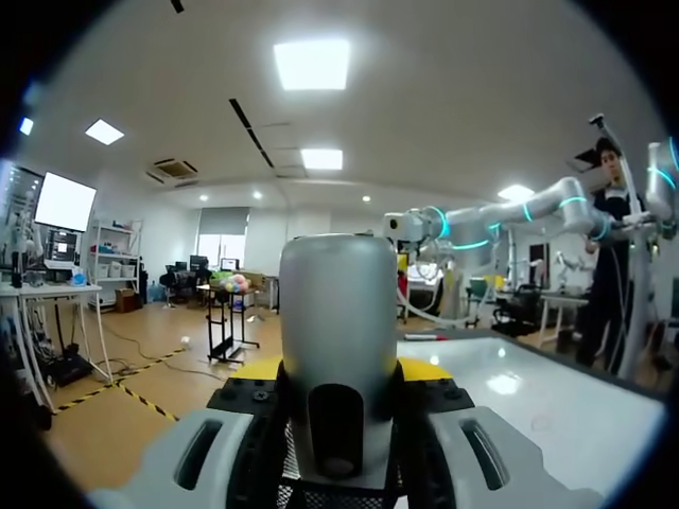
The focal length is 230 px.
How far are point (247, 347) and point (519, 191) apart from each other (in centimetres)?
528.0

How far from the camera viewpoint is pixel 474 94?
1.43 m

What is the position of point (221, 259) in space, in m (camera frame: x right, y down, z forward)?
(-2.871, -0.079, 4.661)

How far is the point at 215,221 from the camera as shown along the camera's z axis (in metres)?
4.77

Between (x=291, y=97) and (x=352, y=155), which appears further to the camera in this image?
(x=352, y=155)

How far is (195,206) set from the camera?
15.230 feet

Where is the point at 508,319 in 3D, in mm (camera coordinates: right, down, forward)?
(1911, 666, 2051)

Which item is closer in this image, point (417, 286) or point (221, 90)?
point (221, 90)

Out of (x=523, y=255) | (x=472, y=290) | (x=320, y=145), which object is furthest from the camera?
(x=523, y=255)

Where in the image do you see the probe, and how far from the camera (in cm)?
(340, 317), 7.7 cm

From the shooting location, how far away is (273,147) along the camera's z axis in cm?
274.5

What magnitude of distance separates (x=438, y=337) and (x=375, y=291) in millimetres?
680

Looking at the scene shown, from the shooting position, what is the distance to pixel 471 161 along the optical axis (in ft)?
8.84

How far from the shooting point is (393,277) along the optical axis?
0.09 meters

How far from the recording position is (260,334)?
297.6cm

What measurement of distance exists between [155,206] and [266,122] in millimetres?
3460

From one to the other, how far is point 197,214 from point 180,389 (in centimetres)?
509.6

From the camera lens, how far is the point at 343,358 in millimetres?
77
